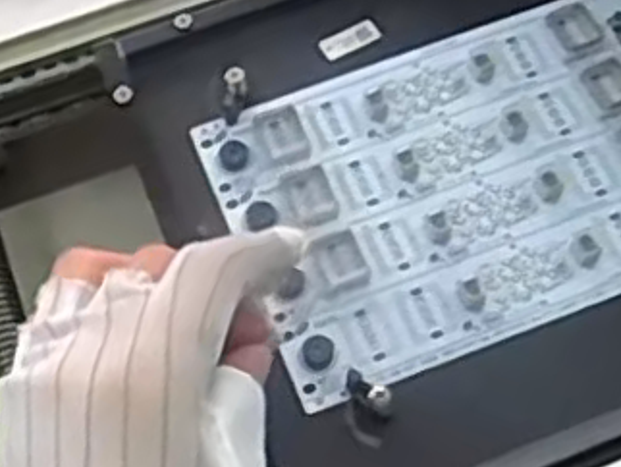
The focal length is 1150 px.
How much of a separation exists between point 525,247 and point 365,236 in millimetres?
62

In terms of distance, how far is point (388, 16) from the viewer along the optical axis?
1.604 ft

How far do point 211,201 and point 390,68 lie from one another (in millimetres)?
95

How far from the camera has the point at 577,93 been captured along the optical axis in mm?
473

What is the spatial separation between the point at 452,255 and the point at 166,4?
0.165m

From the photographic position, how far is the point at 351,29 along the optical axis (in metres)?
0.488

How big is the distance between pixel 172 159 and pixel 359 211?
7.9 cm

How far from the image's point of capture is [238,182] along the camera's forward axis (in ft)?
1.502

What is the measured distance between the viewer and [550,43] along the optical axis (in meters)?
0.483

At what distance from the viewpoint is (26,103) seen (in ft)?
1.629

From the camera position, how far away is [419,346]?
429mm

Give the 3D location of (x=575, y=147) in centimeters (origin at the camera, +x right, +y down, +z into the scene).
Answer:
(10.6, -3.4, 46.4)

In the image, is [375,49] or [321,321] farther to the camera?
[375,49]

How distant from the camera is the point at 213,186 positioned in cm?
45.9

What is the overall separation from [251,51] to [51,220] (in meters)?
0.156

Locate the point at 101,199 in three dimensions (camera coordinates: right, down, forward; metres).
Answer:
(-0.105, -0.017, 0.570)

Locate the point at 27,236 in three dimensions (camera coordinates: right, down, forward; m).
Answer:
(-0.144, 0.001, 0.577)

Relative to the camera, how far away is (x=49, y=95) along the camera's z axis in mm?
497

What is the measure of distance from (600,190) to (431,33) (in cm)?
9.7
